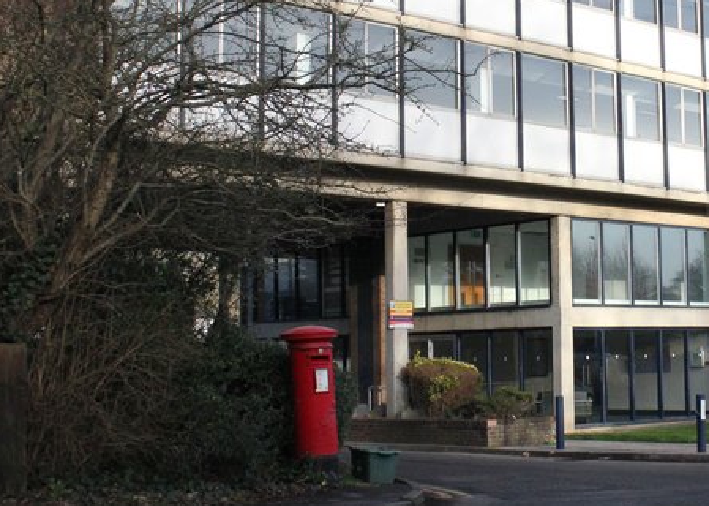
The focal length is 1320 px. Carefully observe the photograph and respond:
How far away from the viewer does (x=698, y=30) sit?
113 feet

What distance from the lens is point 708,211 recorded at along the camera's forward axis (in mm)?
34805

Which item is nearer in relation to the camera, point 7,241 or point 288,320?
point 7,241

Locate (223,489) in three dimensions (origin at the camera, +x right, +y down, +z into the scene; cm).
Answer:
(-143, 260, 1480)

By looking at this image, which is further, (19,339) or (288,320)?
(288,320)

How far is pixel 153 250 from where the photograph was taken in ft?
50.7

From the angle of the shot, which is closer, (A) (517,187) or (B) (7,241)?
(B) (7,241)

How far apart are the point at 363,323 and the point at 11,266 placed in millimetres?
21054

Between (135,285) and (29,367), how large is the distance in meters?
1.43

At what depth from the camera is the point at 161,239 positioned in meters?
15.4

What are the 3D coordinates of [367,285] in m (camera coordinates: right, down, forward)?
(0.35, 0.86, 35.22)

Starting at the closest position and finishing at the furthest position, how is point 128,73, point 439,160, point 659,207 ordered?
1. point 128,73
2. point 439,160
3. point 659,207

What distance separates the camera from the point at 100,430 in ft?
48.1

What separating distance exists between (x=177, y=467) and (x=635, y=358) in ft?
67.4

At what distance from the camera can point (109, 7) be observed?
14730 mm

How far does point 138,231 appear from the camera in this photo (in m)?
14.9

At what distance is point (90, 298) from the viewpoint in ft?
48.3

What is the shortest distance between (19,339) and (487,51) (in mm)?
17219

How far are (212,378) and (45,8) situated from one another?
4.51 meters

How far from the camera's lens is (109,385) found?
14.8 m

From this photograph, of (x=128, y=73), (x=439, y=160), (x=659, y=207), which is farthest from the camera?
(x=659, y=207)

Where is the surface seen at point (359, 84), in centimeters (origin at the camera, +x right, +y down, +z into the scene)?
(6, -193, 1517)

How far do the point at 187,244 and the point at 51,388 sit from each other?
2246 millimetres
